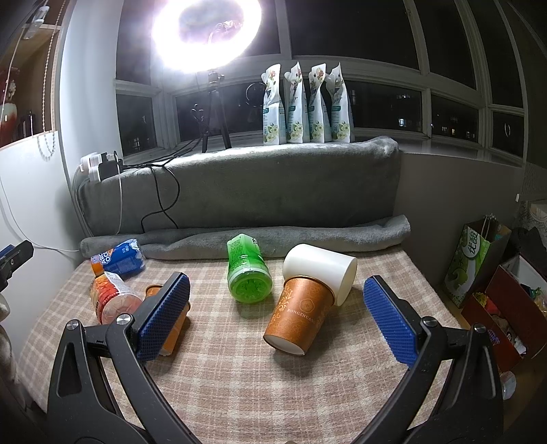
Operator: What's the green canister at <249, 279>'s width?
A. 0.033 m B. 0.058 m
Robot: B. 0.058 m
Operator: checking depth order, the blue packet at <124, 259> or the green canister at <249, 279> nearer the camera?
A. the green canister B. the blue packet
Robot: A. the green canister
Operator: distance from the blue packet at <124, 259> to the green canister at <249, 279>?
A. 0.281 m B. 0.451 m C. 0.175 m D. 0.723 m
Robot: A. 0.281 m
